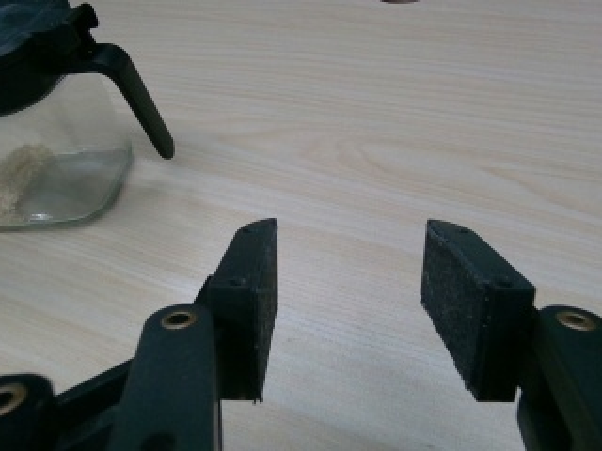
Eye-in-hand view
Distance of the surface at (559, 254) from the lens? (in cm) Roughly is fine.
17 cm
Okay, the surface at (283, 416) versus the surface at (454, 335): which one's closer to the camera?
the surface at (454, 335)
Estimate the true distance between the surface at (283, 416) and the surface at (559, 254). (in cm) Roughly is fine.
13 cm
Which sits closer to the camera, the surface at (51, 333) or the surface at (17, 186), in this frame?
the surface at (51, 333)
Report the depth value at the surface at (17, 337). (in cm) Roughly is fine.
17 cm
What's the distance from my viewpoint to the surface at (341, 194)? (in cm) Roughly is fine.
21 cm
